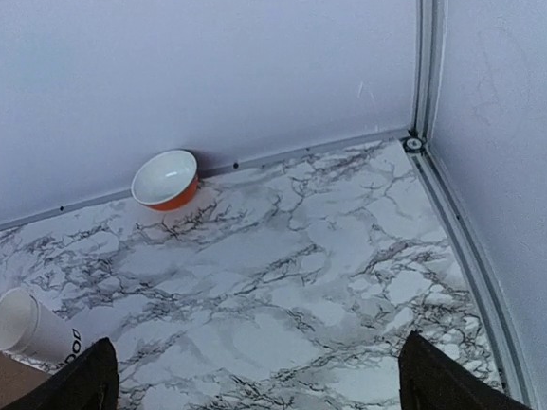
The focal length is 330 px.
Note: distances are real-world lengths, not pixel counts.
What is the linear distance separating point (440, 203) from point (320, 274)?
0.684ft

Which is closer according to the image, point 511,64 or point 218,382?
point 511,64

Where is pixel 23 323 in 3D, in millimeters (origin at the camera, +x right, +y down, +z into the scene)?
(-303, 148, 299)

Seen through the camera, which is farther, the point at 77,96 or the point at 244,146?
the point at 244,146

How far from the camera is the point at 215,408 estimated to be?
32.2 centimetres

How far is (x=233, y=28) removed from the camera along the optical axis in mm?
399

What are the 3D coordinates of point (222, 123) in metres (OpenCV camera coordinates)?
(-0.083, -0.132, 0.516)

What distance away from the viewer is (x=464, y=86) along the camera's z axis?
382 millimetres

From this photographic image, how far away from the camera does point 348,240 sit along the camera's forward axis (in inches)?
16.89

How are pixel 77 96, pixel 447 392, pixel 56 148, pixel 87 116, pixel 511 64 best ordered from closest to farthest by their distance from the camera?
pixel 447 392, pixel 511 64, pixel 77 96, pixel 87 116, pixel 56 148

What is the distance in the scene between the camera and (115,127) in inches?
19.47

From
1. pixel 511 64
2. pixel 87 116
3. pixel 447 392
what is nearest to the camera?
pixel 447 392

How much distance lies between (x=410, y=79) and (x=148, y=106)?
16.83 inches

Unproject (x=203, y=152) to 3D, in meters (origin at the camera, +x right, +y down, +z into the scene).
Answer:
(-0.122, -0.091, 0.558)

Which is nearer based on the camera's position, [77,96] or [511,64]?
[511,64]

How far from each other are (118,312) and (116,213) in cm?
20.5

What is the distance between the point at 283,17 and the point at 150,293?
0.429 m

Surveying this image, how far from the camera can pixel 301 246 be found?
0.439 meters

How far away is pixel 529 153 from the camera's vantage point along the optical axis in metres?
0.277

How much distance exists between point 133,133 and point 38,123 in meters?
0.185

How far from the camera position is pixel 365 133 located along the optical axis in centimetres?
55.1

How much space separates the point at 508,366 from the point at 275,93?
0.490m

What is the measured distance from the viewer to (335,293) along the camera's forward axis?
0.386 metres
